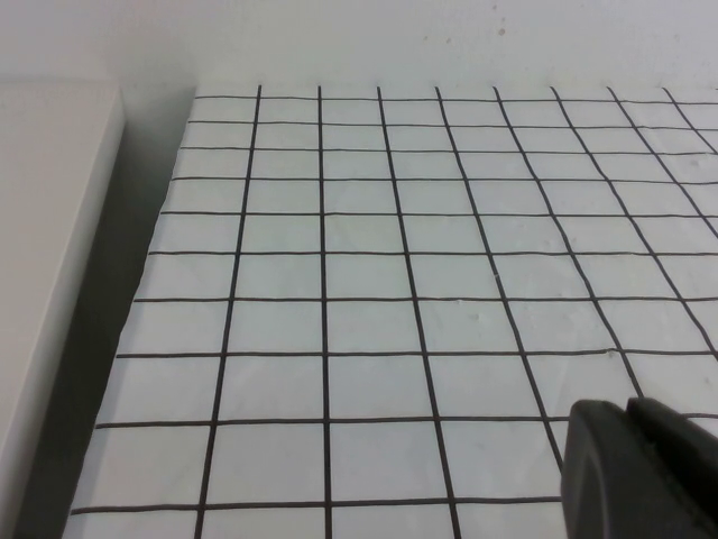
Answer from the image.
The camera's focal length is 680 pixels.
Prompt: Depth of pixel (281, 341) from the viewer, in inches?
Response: 13.6 inches

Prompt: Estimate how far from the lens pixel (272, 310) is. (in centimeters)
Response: 36.4 centimeters

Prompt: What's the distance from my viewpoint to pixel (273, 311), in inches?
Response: 14.3 inches

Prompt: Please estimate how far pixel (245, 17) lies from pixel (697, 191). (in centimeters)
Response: 36.7 centimeters

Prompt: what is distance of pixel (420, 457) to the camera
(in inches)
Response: 11.6 inches

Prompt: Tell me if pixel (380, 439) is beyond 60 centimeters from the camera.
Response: no

